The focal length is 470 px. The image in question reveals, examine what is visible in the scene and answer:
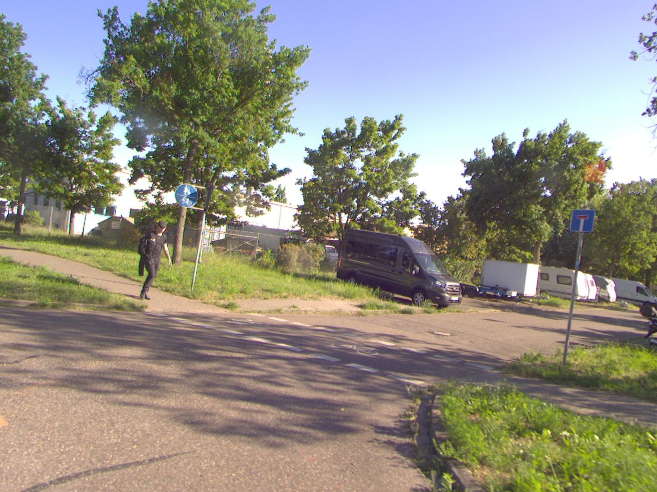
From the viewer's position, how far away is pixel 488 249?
4038 cm

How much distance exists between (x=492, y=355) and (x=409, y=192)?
18111 mm

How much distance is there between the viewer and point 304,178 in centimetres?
2520

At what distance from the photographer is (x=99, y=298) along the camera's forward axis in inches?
391

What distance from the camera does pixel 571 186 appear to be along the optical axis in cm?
2748

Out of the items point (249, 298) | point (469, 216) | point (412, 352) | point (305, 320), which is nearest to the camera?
point (412, 352)

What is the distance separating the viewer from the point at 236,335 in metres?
8.37

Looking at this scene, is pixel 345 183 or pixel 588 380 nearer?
pixel 588 380

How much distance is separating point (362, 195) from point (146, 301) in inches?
707

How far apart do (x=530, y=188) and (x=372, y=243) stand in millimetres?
13419

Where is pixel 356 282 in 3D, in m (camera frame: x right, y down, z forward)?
(1.23, 1.55, 20.59)

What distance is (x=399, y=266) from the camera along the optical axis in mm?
19389

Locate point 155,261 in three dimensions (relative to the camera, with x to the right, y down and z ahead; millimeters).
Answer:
(-4033, 347, 11363)

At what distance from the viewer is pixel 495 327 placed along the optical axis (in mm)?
14821

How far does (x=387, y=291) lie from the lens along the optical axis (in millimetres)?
19671

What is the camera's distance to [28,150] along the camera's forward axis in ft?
75.2

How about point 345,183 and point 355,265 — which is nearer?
point 355,265

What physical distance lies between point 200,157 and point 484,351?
15.4m

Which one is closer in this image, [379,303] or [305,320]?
[305,320]

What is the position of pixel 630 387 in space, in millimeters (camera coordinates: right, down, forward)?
(4738, 2133, 7092)

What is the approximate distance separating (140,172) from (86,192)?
10070 millimetres

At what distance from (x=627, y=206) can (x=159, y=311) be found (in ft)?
150

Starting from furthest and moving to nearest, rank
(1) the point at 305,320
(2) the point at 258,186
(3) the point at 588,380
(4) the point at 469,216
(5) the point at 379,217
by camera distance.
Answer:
(4) the point at 469,216 → (5) the point at 379,217 → (2) the point at 258,186 → (1) the point at 305,320 → (3) the point at 588,380
